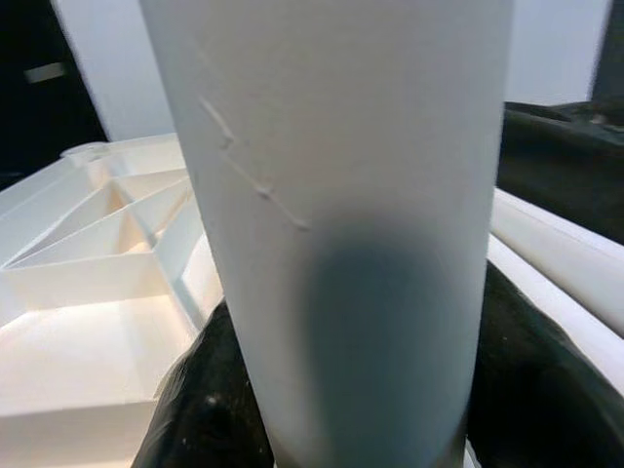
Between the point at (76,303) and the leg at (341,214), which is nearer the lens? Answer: It's the leg at (341,214).
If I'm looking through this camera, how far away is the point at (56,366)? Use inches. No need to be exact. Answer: 8 inches from the camera.
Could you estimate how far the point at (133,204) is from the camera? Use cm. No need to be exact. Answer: About 33 centimetres from the camera.
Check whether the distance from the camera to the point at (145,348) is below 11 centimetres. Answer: no
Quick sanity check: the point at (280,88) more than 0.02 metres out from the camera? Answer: yes
